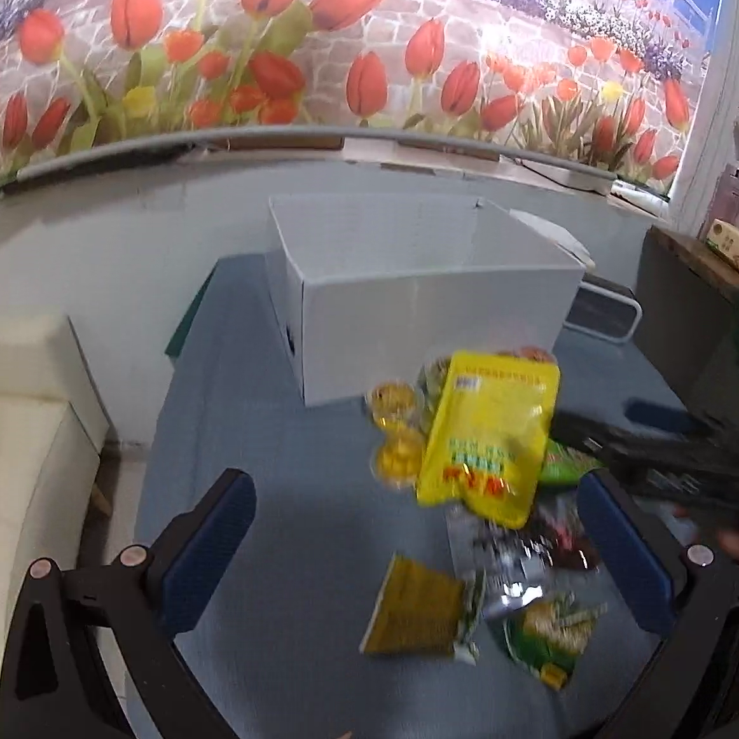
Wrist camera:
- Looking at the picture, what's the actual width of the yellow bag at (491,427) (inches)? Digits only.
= 3.3
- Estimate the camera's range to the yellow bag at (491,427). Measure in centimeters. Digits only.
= 27.6
